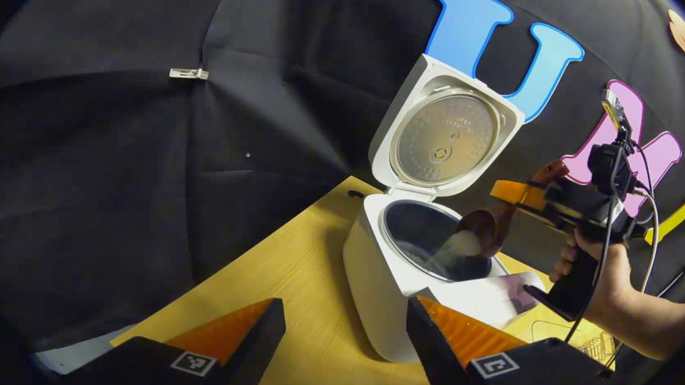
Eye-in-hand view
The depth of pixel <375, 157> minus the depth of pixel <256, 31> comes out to -10.6 cm.
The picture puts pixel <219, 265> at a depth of 80.0 cm.
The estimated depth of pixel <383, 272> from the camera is 30.4 cm.
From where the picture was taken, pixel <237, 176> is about 71.3 cm away.
